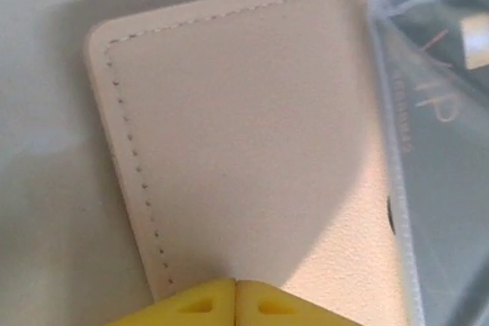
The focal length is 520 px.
Please give the horizontal and the vertical move that line up the jaws with the tan card holder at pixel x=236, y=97.
right: 0 mm, then up: 34 mm
Distance the end effector must still advance to draw even with the tan card holder?
19 mm
